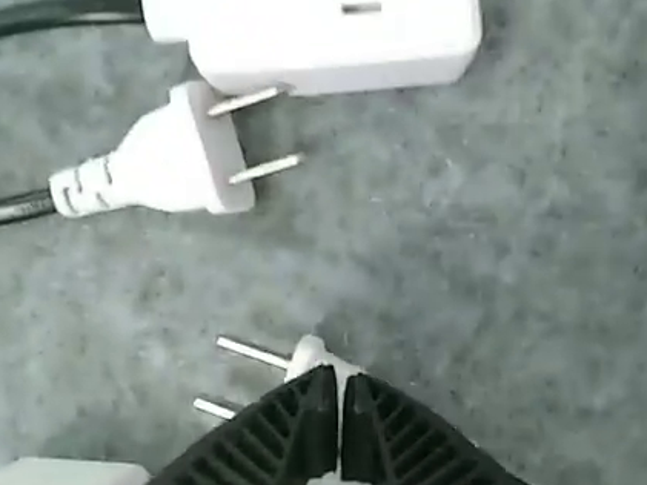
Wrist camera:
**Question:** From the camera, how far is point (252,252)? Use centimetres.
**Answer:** Estimated at 14.8 cm.

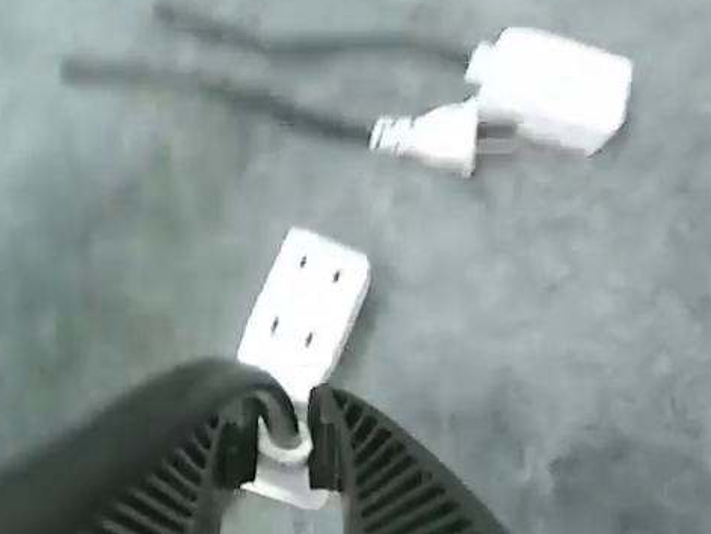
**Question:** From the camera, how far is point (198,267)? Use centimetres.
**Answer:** Estimated at 24.7 cm.

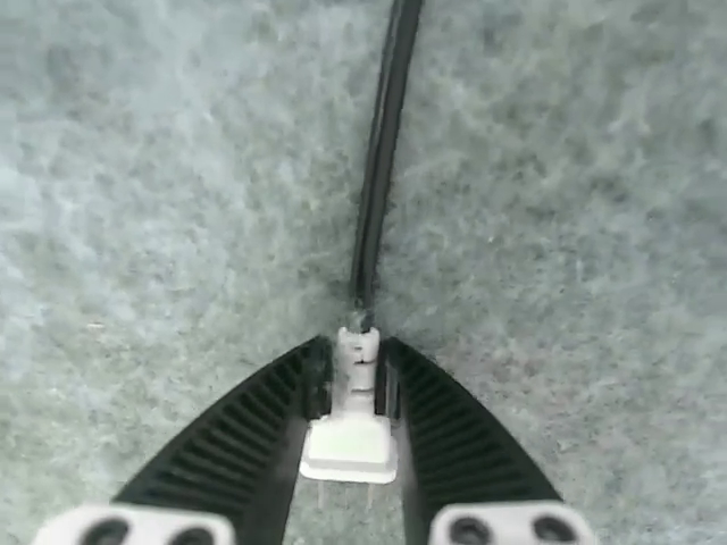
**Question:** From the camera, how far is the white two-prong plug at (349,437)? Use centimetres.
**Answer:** Estimated at 12.1 cm.

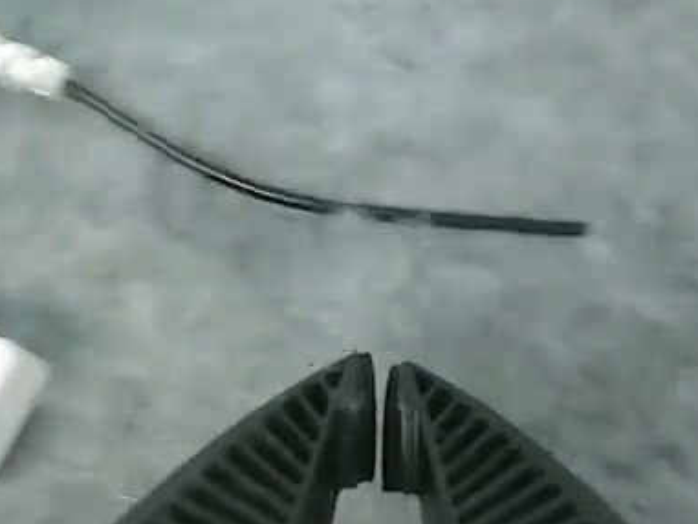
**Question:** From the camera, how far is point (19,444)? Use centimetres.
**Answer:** Estimated at 18.2 cm.

